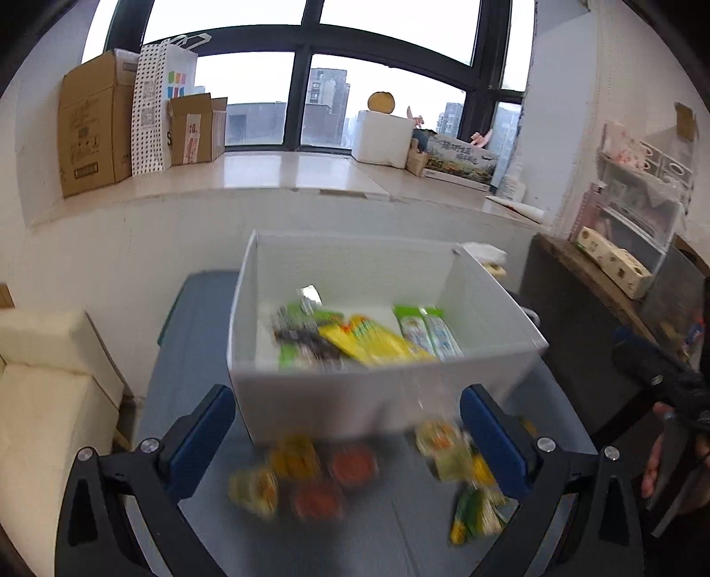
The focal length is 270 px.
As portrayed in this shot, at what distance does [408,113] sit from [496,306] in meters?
0.84

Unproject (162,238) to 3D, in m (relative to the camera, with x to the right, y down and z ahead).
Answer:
(-0.362, -0.132, 0.425)

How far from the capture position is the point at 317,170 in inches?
23.58

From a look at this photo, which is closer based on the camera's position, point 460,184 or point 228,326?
point 228,326

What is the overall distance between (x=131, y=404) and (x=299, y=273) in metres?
0.90

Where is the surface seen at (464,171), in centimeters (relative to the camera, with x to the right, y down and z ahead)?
(38.6, -45.8, 78.4)

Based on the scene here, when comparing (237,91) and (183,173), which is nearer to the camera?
(183,173)

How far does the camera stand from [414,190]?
581 mm

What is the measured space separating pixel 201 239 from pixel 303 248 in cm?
26.0

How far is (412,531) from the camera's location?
17.7 cm

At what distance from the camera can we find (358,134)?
0.75 meters

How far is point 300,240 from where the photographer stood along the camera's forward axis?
1.063ft

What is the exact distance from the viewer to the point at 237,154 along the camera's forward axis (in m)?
0.74

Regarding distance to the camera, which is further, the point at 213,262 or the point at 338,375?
the point at 213,262

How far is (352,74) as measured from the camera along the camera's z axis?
0.73 m

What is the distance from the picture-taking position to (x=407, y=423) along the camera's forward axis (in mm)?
252

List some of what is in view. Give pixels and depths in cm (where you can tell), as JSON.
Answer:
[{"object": "dark clear-wrapped snack", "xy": [306, 337]}, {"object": "grey table", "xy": [195, 337], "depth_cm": 31.5}]

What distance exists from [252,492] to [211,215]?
1.453 ft
